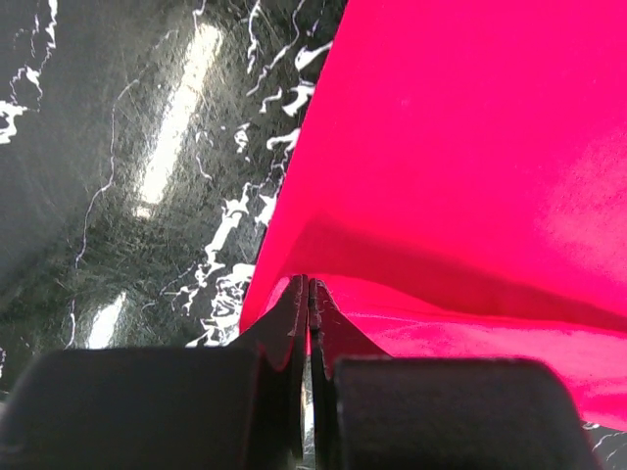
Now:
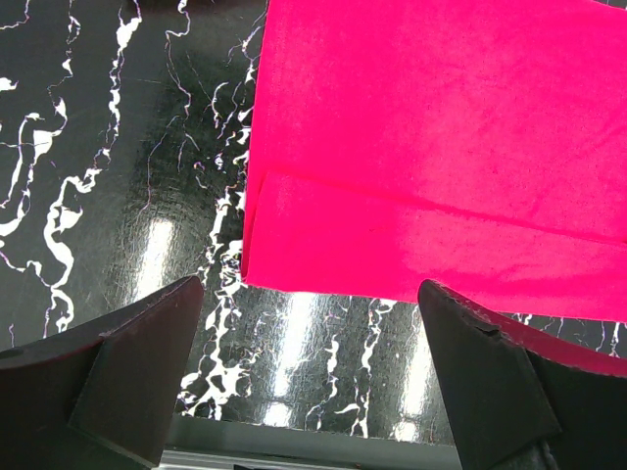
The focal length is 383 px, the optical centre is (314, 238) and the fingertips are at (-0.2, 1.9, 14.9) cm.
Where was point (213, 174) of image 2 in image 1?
[226, 158]
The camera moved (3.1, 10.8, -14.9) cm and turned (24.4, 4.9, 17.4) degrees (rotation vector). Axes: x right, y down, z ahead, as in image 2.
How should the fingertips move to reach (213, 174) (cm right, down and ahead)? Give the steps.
Match in image 1: (226, 158)
Lens distortion: small
Corrected for the turn = (226, 158) rotated by (-24.4, -4.9, -17.4) degrees = (193, 358)
Disparity in y = 358 - 174 = 184 px
Pixels from centre = 358 - 238 = 120 px
Depth = (focal length * move down - pixels from centre * move ahead) / disparity = (383 * 10.8 - 120 * (-14.9)) / 184 = (4136.4 - (-1788)) / 184 = 5924.4 / 184 = 32.2 cm
Right of the camera = (x - centre x) * depth / focal length = (213 - 314) * 32.2 / 383 = -8.5 cm
Down from the camera = (y - centre y) * depth / focal length = (174 - 238) * 32.2 / 383 = -5.4 cm
Offset = (right, down, depth) - fingertips = (-8.5, -5.4, 32.2) - (-0.2, 1.9, 14.9) = (-8.3, -7.3, 17.3) cm
Between the fingers? no
